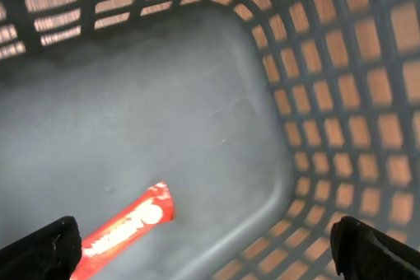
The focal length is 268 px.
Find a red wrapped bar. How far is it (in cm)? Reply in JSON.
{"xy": [123, 229], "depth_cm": 20.6}
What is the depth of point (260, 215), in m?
0.282
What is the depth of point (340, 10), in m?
0.192
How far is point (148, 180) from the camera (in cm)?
22.8
